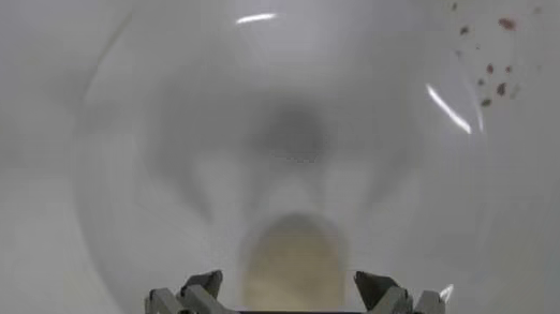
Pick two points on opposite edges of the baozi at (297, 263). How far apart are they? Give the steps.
True size ≈ 7.7 cm
Edge pixels: (247, 263), (340, 263)
Size in the image = 340 - 247 = 93 px
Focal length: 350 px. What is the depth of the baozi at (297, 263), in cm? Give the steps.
Distance from the camera = focal length * true size / size in the image = 350 * 7.7 / 93 = 29.0 cm
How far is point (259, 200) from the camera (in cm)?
28.3
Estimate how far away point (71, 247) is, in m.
0.272
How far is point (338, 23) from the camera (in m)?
0.271
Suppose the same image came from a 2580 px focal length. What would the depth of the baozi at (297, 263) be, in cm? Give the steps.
Distance from the camera = focal length * true size / size in the image = 2580 * 7.7 / 93 = 213.6 cm
